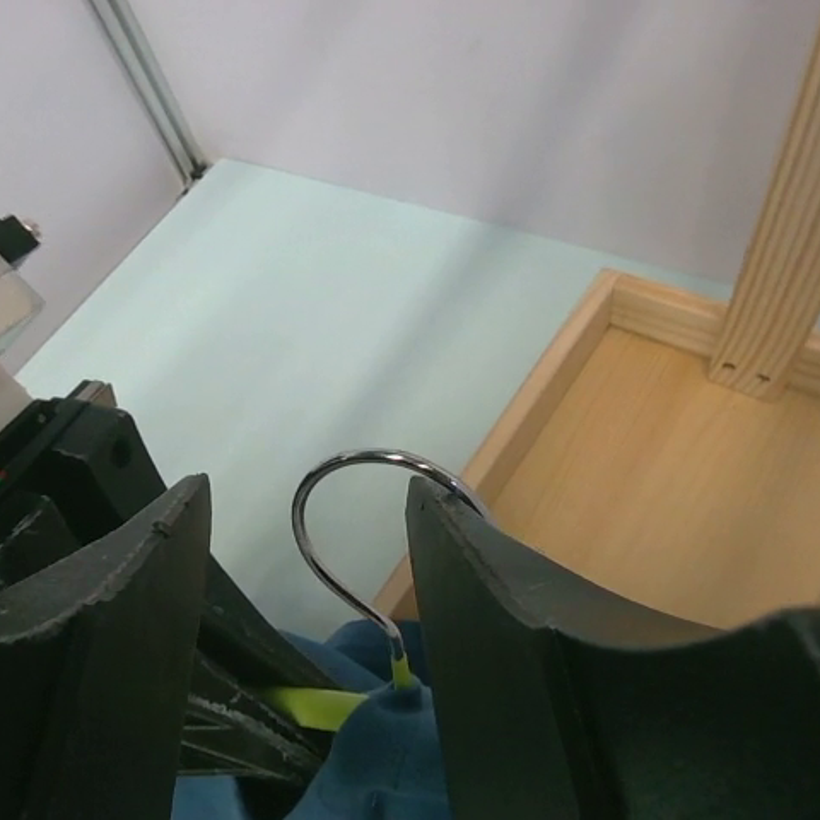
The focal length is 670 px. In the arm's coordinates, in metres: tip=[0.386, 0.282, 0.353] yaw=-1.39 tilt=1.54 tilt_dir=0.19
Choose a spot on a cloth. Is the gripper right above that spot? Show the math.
Cloth: at (380, 773)
Where the gripper would land: (467, 757)
Error right in the image ≈ 0.003 m
Error up in the image ≈ -0.050 m
Image right, in the arm's axes = (cos(yaw), sin(yaw)) = (cos(-1.39), sin(-1.39)) = (0.180, -0.984)
Image up, in the arm's axes = (-sin(yaw), cos(yaw)) = (0.984, 0.180)
Move = error right · image right + error up · image up = 0.003 · (0.180, -0.984) + (-0.050) · (0.984, 0.180) = (-0.049, -0.012) m
New position = tip + move = (0.386, 0.282) + (-0.049, -0.012) = (0.337, 0.270) m
Length of the move = √((-0.049)² + (-0.012)²) = 0.050 m
Lined up (within 0.02 m)? 0.050 ≥ 0.02, so no
